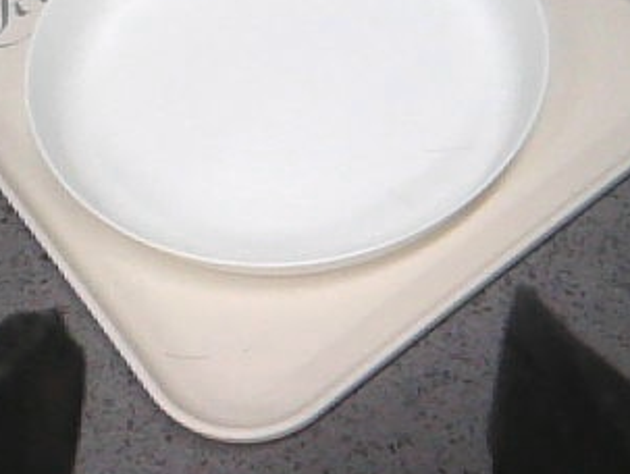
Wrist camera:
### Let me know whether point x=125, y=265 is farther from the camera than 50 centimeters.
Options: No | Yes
No

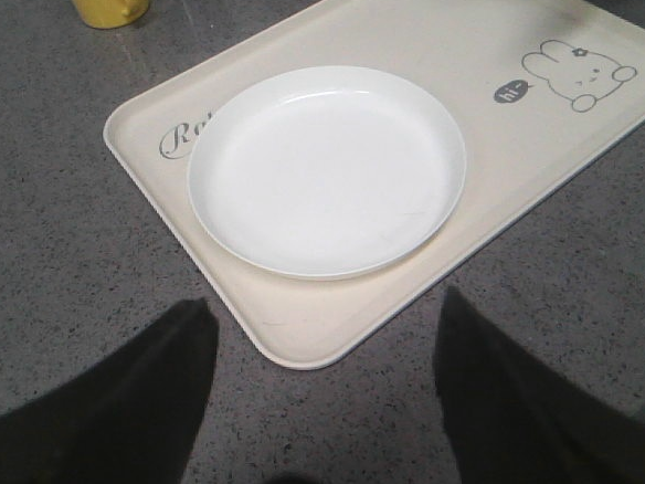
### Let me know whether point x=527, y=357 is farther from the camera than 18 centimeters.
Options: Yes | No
No

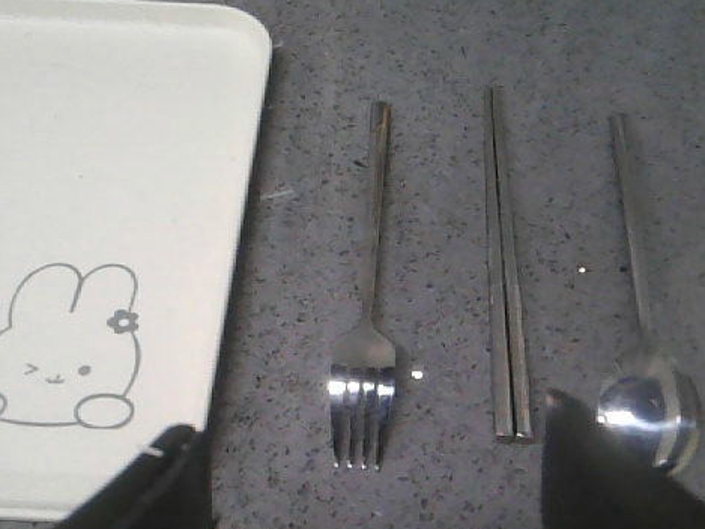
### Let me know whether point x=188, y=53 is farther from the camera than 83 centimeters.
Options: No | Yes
No

